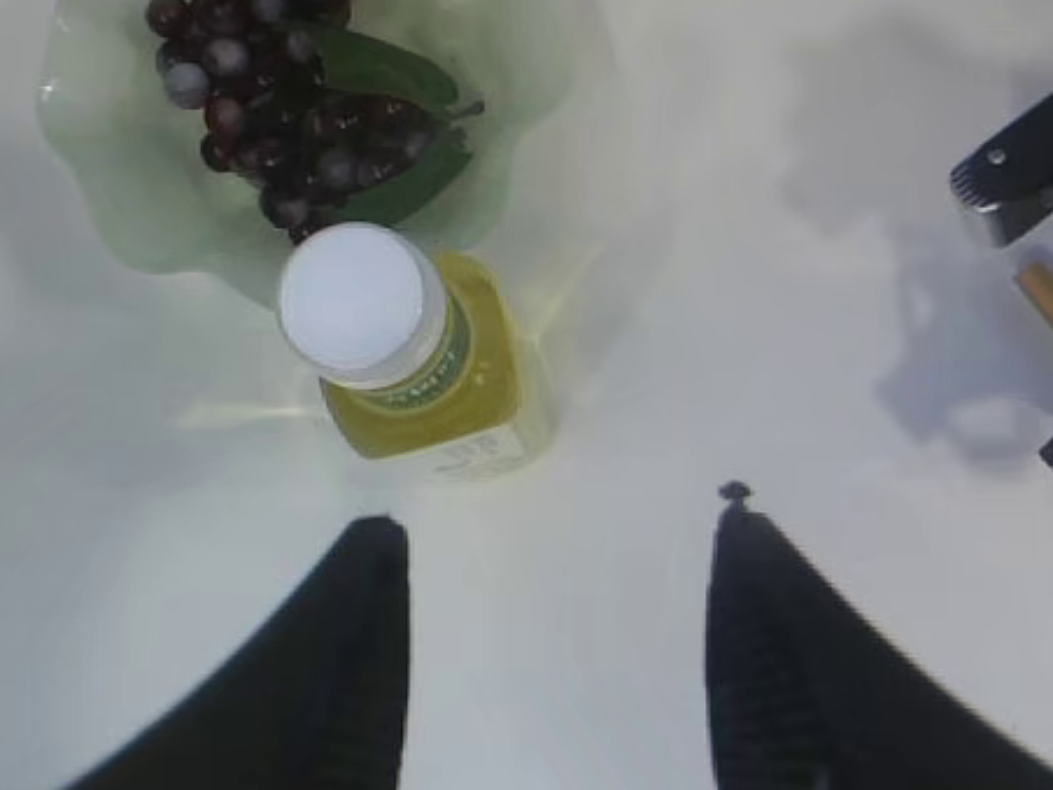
Prompt: Find the true width of the white cap.
Response: Around 4.3cm across.

Prompt: From where this photo was taken, how far away is the white cap?
Response: Somewhere near 28.4cm.

Prompt: Depth reading at the bottle seen at (408, 343)?
Response: I'd say 28.4cm.

